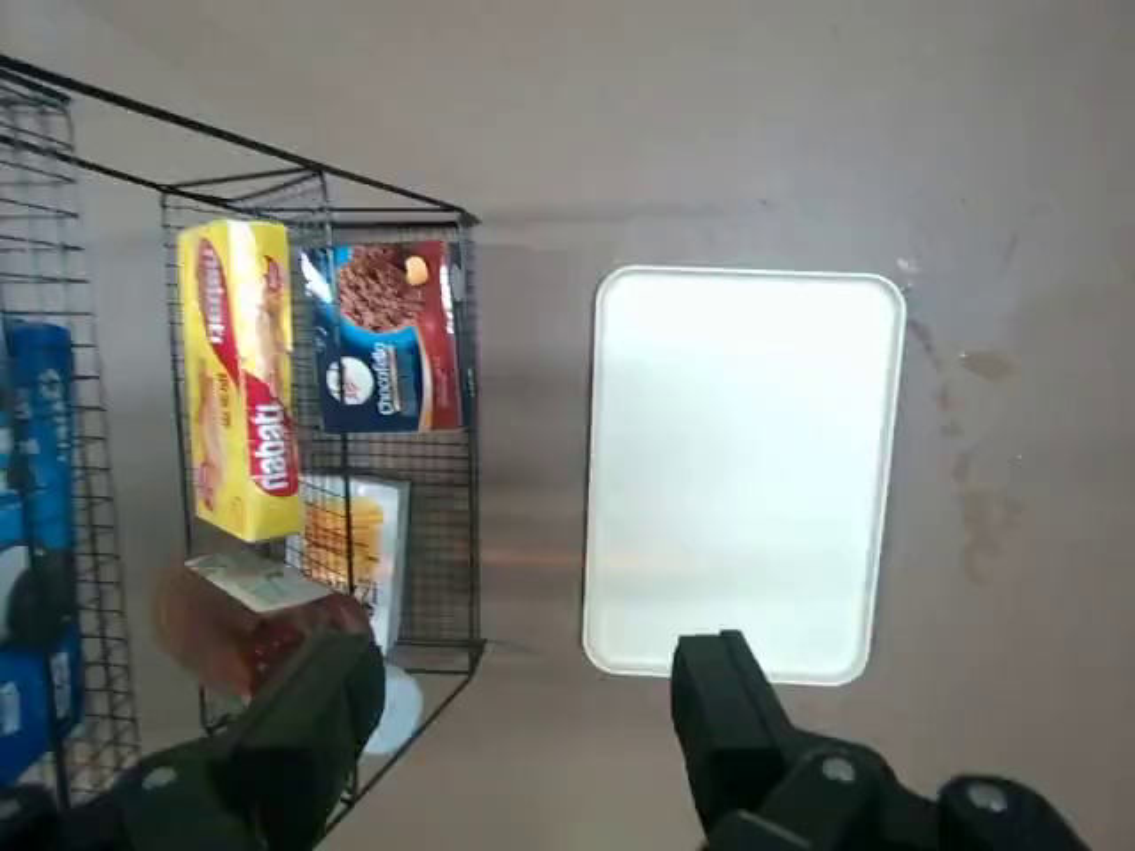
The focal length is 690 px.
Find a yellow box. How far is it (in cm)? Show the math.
Pixel: (231, 261)
Edges: (231, 220), (248, 540)
Size in pixels = √((248 − 231)² + (540 − 220)²) = 320 px
Actual size ≈ 19.4 cm
Distance from the camera = focal length × actual size ÷ size in pixels = 690 × 19.4 ÷ 320 = 41.8 cm
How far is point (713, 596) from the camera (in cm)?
64.3
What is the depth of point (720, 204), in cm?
58.8
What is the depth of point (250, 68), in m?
0.59
